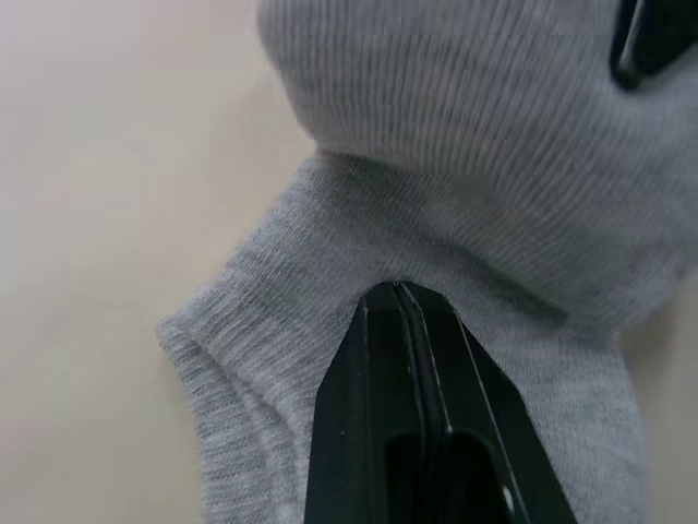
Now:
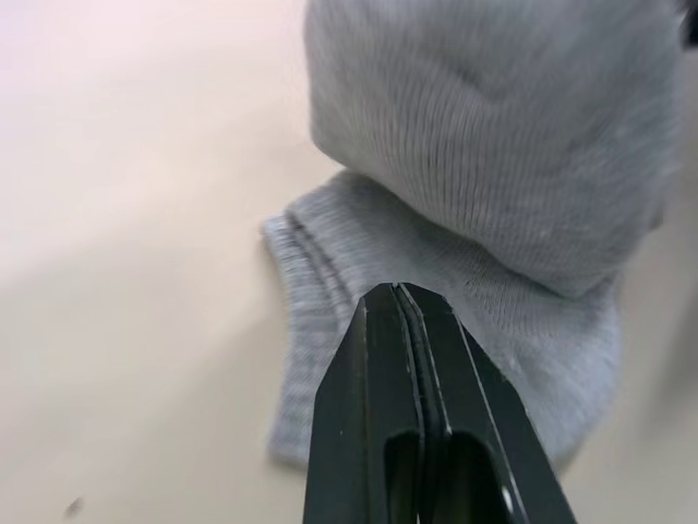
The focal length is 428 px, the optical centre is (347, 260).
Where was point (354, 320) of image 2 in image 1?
on the gripper
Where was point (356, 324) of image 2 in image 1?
on the gripper
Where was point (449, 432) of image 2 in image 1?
on the gripper
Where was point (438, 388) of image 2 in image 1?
on the gripper
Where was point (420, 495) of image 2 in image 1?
on the gripper
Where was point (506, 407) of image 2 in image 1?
on the gripper
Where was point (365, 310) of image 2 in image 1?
on the gripper
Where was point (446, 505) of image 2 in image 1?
on the gripper
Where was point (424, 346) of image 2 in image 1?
on the gripper
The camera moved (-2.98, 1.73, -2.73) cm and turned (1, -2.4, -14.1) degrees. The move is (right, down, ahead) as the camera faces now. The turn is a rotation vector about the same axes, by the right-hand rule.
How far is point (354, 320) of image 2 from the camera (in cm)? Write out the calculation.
In image 1: it moves with the camera, so can't triangulate
Estimated depth: about 7.6 cm
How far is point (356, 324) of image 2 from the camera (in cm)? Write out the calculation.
In image 1: it moves with the camera, so can't triangulate
Estimated depth: about 7.5 cm
